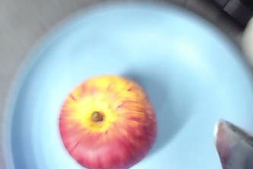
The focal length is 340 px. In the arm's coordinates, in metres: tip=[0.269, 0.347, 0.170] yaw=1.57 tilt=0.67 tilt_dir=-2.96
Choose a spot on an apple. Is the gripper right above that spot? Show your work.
Apple: at (108, 123)
Going straight down, the gripper lands at: (120, 142)
Error right in the image ≈ -0.008 m
Error up in the image ≈ 0.012 m
Image right, in the arm's axes = (cos(yaw), sin(yaw)) = (cos(1.57), sin(1.57)) = (0.001, 1.000)
Image up, in the arm's axes = (-sin(yaw), cos(yaw)) = (-1.000, 0.001)
Move = error right × image right + error up × image up = -0.008 × (0.001, 1.000) + 0.012 × (-1.000, 0.001) = (-0.012, -0.008) m
Target = tip + move = (0.269, 0.347) + (-0.012, -0.008) = (0.257, 0.339) m
Length of the move = √((-0.012)² + (-0.008)²) = 0.014 m
Lined up (within 0.02 m)? 0.014 < 0.02, so yes
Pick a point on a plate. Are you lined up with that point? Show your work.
Plate: at (189, 80)
Going straight down, the gripper lands at: (120, 142)
Error right in the image ≈ 0.053 m
Error up in the image ≈ 0.055 m
Image right, in the arm's axes = (cos(yaw), sin(yaw)) = (cos(1.57), sin(1.57)) = (0.001, 1.000)
Image up, in the arm's axes = (-sin(yaw), cos(yaw)) = (-1.000, 0.001)
Move = error right × image right + error up × image up = 0.053 × (0.001, 1.000) + 0.055 × (-1.000, 0.001) = (-0.055, 0.053) m
Target = tip + move = (0.269, 0.347) + (-0.055, 0.053) = (0.214, 0.400) m
Length of the move = √((-0.055)² + 0.053²) = 0.076 m
Lined up (within 0.02 m)? 0.076 ≥ 0.02, so no
